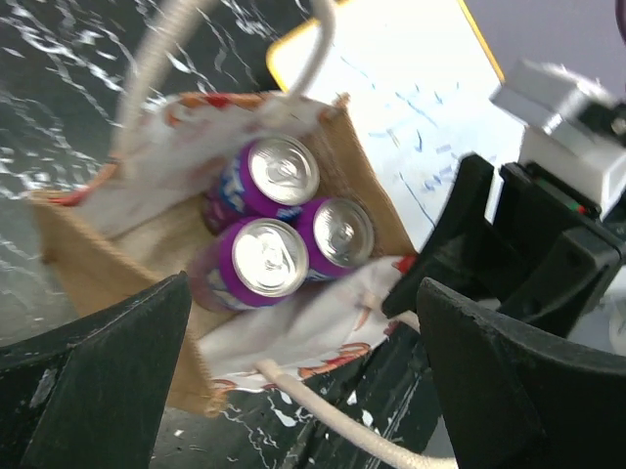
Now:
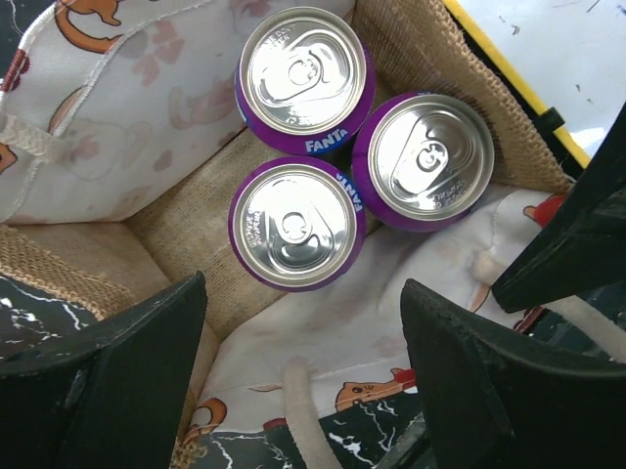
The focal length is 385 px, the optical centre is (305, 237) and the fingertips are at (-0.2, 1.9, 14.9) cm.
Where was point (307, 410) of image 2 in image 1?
[289, 376]
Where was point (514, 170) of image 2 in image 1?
[384, 245]
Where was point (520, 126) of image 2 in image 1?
[392, 220]
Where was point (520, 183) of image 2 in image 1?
[387, 251]
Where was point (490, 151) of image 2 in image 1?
[370, 235]
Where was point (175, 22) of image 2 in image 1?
[213, 124]
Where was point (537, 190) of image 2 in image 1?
[395, 255]
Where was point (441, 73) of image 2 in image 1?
[351, 189]
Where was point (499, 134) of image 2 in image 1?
[378, 225]
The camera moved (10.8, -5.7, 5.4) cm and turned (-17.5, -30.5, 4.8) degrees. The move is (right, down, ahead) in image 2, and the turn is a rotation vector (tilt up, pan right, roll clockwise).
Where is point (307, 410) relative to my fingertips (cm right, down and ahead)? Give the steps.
Same point in image 1: (289, 376)
Lens distortion: small
Without the rotation = (289, 376) rotated by (17.5, 30.5, -4.8) degrees = (514, 252)
Shift in x = 514 - 307 = 207 px
Pixels from centre = 514 - 305 = 209 px
Depth = (focal length * move right - pixels from centre * move ahead) / shift = (385 * 10.8 - 209 * 5.4) / 207 = (4158 - 1128.6) / 207 = 3029.4 / 207 = 14.6 cm
Right of the camera = (x - centre x) * depth / focal length = (307 - 305) * 14.6 / 385 = 0.1 cm
Down from the camera = (y - centre y) * depth / focal length = (410 - 237) * 14.6 / 385 = 6.6 cm
Offset = (right, down, depth) - fingertips = (0.1, 6.6, 14.6) - (-0.2, 1.9, 14.9) = (0.3, 4.7, -0.3) cm
Would closing now pinch that exact spot? no
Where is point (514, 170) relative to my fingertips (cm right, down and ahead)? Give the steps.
Same point in image 1: (384, 245)
Lens distortion: small
Without the rotation = (384, 245) rotated by (17.5, 30.5, -4.8) degrees = (662, 83)
Shift in x = 662 - 514 = 148 px
Pixels from centre = 662 - 305 = 357 px
Depth = (focal length * move right - pixels from centre * move ahead) / shift = (385 * 10.8 - 357 * 5.4) / 148 = (4158 - 1927.8) / 148 = 2230.2 / 148 = 15.1 cm
Right of the camera = (x - centre x) * depth / focal length = (514 - 305) * 15.1 / 385 = 8.2 cm
Down from the camera = (y - centre y) * depth / focal length = (170 - 237) * 15.1 / 385 = -2.6 cm
Offset = (right, down, depth) - fingertips = (8.2, -2.6, 15.1) - (-0.2, 1.9, 14.9) = (8.4, -4.5, 0.2) cm
Would closing now pinch that exact spot? no
